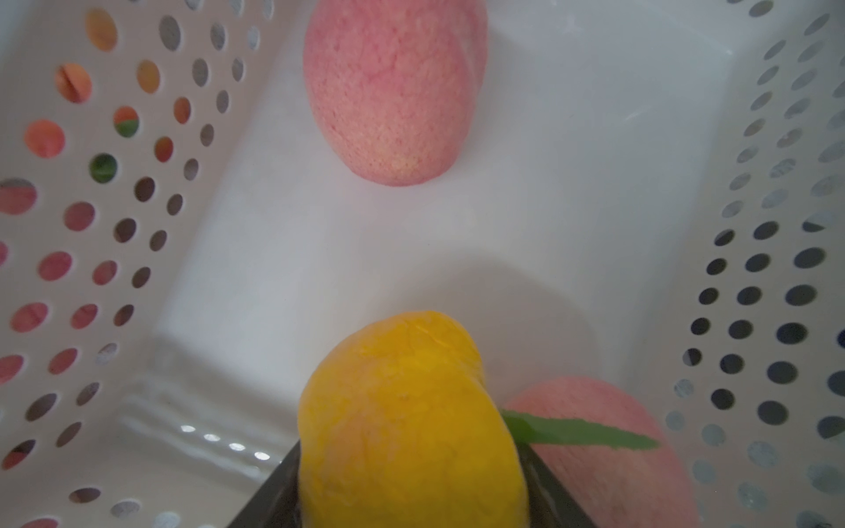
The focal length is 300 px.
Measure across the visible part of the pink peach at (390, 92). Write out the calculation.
Real size ≈ 6.0 cm
Endpoints: (307, 92), (478, 92)
Size in the image = 478 − 307 = 171 px
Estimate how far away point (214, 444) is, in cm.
13.5
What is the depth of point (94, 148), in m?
0.09
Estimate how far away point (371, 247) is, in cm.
14.9
